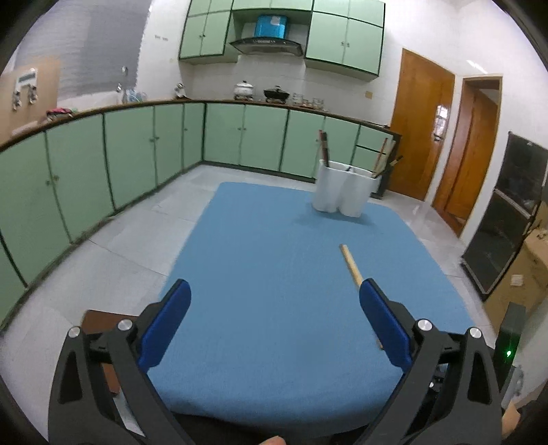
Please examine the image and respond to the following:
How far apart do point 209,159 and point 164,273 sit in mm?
1750

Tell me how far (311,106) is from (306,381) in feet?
7.54

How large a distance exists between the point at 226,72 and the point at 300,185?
184.5cm

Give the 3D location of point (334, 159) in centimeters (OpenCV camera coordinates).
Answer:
(61.3, -68.4, 206.5)

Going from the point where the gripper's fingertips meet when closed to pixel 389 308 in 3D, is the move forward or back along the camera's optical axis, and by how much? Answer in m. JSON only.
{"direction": "back", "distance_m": 0.051}

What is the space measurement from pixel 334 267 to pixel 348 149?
6.341ft

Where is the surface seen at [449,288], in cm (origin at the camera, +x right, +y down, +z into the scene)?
(39.2, 14.3, 33.5)

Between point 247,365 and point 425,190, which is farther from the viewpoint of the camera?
point 425,190

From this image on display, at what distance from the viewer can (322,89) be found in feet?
7.03

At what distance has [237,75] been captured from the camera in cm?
220.9

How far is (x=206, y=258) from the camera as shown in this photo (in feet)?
1.11

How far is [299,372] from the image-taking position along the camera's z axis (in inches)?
7.76

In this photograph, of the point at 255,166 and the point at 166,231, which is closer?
the point at 166,231

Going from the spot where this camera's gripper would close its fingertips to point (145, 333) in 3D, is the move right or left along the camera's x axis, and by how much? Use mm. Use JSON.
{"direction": "left", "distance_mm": 50}

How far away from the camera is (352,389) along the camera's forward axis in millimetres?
177

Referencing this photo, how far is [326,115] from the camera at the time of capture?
1.85 metres

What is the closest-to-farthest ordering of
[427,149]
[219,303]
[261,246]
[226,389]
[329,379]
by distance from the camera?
1. [226,389]
2. [329,379]
3. [219,303]
4. [261,246]
5. [427,149]

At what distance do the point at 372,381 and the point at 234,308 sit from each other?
20.8 centimetres

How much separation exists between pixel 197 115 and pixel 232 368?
2.31 meters

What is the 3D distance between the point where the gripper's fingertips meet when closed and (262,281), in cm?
19.4

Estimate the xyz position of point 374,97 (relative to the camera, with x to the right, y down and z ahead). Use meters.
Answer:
(1.233, -1.576, 2.047)

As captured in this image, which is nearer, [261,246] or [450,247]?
[261,246]

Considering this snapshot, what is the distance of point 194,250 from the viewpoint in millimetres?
353

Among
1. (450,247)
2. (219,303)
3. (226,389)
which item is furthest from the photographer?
(450,247)

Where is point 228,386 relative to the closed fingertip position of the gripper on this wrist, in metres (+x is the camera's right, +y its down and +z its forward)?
(-0.050, 0.138, 0.040)

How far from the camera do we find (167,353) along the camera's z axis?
18.7cm

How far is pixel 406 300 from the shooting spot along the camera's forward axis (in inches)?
12.05
